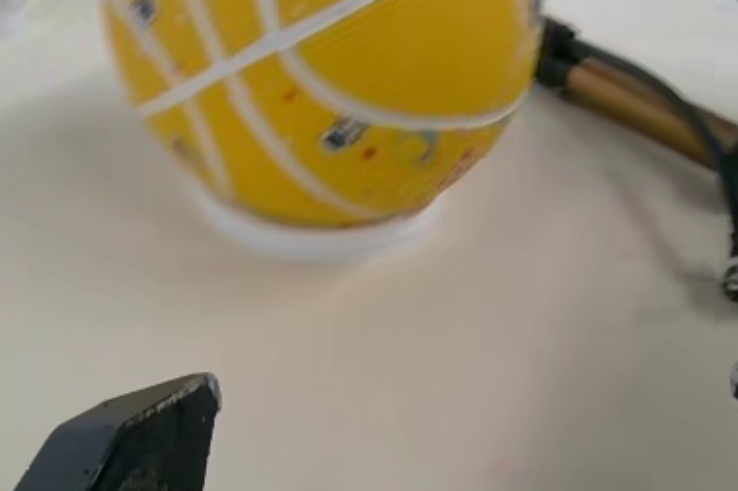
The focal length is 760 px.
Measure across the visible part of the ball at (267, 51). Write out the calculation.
Physical size ≈ 15.8 cm
Opposite edges: (111, 51), (536, 51)
Size in pixels = 536 - 111 = 425 px
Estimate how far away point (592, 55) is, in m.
0.453
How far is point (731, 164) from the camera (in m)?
0.362
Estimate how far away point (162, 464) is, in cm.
8.1
